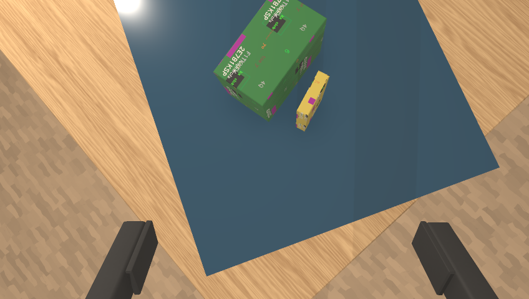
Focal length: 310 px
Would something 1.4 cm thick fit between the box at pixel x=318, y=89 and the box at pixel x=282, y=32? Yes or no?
Yes

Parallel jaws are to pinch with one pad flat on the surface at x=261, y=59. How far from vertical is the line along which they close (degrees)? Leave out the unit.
0

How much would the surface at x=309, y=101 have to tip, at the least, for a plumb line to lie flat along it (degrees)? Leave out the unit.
90

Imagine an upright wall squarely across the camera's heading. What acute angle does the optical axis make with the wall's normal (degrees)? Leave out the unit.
82

